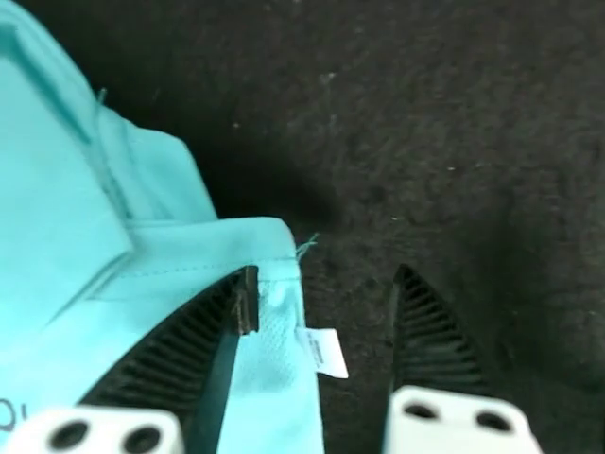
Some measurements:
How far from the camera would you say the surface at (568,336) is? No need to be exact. 16 cm
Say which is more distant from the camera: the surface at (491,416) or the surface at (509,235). the surface at (509,235)
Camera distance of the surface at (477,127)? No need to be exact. 15 cm
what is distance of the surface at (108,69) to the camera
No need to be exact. 16 cm
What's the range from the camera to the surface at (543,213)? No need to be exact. 15 cm
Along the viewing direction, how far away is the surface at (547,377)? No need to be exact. 17 cm
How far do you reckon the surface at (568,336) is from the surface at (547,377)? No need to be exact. 2 cm
